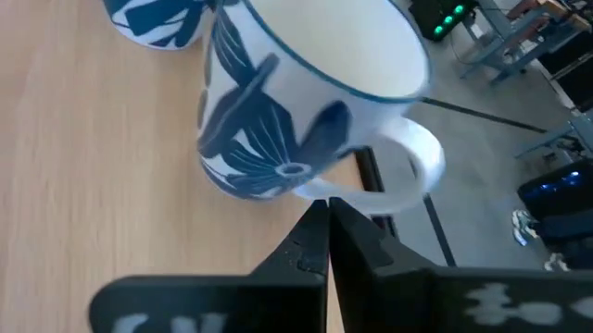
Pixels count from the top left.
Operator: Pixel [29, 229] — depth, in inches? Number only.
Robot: 4.8
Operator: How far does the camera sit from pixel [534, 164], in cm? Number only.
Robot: 276.7
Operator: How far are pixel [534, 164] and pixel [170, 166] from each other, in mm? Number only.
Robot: 3462
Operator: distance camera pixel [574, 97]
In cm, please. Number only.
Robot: 376.5
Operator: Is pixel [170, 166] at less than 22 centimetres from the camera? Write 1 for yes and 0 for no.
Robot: 1
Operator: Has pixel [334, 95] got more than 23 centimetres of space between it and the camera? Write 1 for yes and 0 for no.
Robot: 0
